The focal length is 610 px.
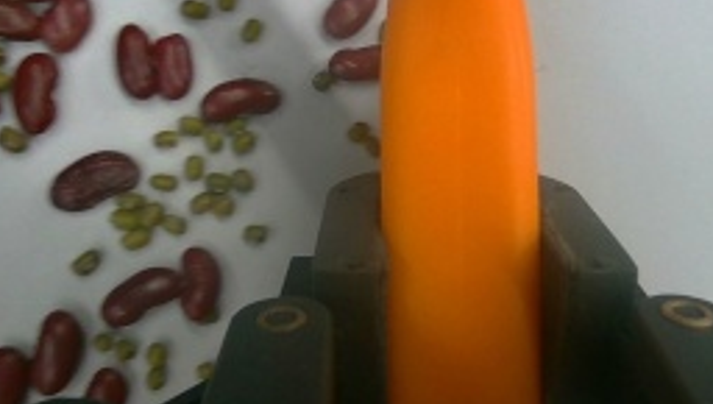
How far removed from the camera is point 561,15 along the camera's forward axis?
15.7 centimetres

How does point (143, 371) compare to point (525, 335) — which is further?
point (143, 371)

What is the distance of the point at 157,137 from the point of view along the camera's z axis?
130 millimetres

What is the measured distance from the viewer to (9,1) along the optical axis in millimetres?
124

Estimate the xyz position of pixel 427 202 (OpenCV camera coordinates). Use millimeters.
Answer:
(8, 0, 67)

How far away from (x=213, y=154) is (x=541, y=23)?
3.50 inches

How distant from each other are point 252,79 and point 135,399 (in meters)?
0.07

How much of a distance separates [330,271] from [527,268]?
2.3 cm

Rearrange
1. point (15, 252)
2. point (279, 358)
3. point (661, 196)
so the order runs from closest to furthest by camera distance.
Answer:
point (279, 358) → point (15, 252) → point (661, 196)

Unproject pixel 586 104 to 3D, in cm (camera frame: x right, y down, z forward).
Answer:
(6.1, -2.6, 15.7)

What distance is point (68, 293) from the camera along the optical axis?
125mm

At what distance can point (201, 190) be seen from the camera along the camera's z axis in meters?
0.13

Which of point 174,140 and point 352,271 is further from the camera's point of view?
point 174,140

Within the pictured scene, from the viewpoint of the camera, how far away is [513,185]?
0.218 ft

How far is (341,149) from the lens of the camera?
0.14 m

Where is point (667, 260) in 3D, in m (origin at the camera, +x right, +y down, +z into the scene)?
(0.086, 0.016, 0.161)

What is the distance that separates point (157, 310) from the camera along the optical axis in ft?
0.42

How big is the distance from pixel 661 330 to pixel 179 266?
0.10m

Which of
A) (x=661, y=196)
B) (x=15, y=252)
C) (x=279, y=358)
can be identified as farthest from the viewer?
(x=661, y=196)

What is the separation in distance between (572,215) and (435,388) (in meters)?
0.03

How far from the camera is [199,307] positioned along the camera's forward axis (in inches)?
5.05

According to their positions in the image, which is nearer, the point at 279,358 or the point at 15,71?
the point at 279,358

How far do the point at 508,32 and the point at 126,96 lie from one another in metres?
0.09
